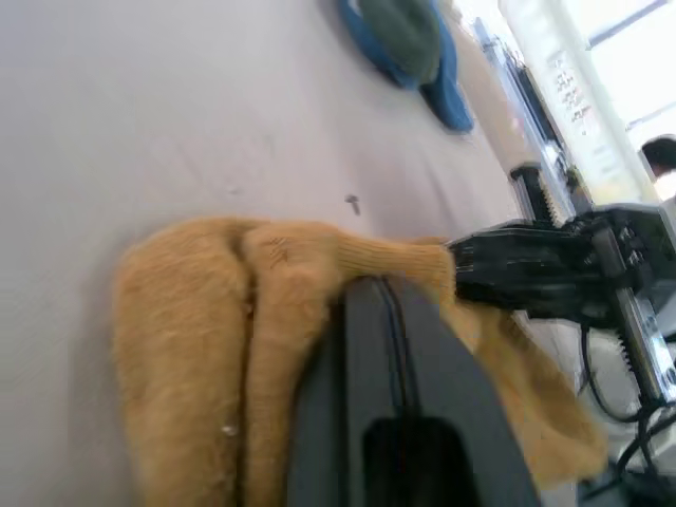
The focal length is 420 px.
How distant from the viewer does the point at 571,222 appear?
0.540ft

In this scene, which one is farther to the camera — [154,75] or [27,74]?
[154,75]

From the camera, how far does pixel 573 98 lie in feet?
1.17

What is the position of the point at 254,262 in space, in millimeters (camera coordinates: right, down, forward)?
(-15, 2, 77)

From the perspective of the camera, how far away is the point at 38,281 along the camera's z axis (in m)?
0.07

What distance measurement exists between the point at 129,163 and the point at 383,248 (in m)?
0.06

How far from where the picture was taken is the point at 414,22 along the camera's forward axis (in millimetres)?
212

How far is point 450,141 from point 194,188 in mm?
232

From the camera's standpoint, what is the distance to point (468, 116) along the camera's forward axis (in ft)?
1.01

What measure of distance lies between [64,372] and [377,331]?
0.161 ft

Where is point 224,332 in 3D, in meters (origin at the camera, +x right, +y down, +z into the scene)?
(-0.018, 0.013, 0.068)

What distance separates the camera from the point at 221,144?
112mm

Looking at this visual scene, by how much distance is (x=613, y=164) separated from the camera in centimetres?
35.4

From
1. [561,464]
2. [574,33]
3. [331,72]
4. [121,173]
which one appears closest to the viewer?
[121,173]

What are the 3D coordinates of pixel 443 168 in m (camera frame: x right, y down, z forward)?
(0.064, -0.051, 0.251)

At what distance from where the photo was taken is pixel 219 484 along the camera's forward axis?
0.06m

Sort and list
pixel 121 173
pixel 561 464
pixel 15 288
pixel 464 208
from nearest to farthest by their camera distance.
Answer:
1. pixel 15 288
2. pixel 121 173
3. pixel 561 464
4. pixel 464 208

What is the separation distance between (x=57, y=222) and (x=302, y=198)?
0.232 feet

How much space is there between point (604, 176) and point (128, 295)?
1.332ft

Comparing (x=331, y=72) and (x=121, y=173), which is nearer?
(x=121, y=173)

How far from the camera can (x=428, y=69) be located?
0.23 m

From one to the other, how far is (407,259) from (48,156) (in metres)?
0.08

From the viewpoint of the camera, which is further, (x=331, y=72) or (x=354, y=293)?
(x=331, y=72)
